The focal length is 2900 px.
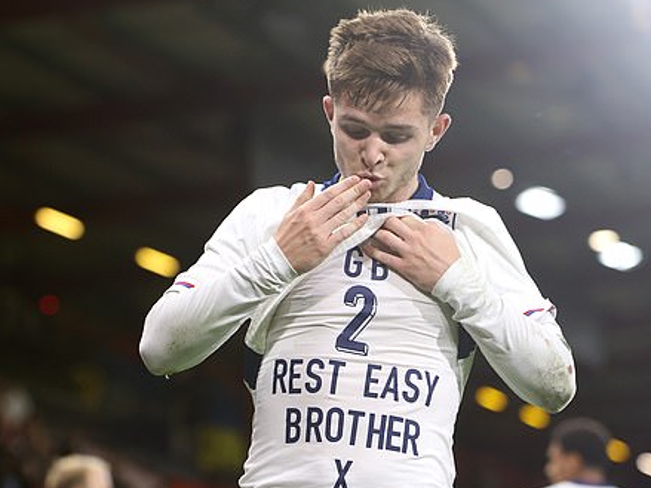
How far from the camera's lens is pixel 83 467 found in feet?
55.1

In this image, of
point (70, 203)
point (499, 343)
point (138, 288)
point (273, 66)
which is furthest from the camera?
point (138, 288)

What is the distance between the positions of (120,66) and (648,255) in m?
15.0

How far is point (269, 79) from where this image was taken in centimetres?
3384

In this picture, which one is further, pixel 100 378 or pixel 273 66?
pixel 100 378

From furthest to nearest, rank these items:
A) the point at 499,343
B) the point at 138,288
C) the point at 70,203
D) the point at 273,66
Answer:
the point at 138,288 → the point at 70,203 → the point at 273,66 → the point at 499,343

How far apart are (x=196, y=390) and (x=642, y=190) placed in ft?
63.2

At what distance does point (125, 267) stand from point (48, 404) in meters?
3.64

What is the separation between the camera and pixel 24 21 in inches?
1169

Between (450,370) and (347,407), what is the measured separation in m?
0.40

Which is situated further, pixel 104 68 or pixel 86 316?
pixel 86 316

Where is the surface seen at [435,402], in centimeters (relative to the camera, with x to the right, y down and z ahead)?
(25, 36, 659)

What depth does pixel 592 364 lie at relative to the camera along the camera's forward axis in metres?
45.3

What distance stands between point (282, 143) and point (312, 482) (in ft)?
93.7

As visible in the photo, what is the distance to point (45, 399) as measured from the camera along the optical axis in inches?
2080

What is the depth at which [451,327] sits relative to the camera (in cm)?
677

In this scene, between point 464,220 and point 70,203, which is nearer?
point 464,220

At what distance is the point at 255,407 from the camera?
6.75 metres

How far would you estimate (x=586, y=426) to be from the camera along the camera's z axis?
17.4m

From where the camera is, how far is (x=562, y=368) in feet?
21.9

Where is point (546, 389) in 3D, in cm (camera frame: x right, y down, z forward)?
(51, 33, 666)

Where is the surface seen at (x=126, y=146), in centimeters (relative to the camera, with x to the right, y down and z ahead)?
(-269, -133, 3934)

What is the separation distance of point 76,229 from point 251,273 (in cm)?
4016
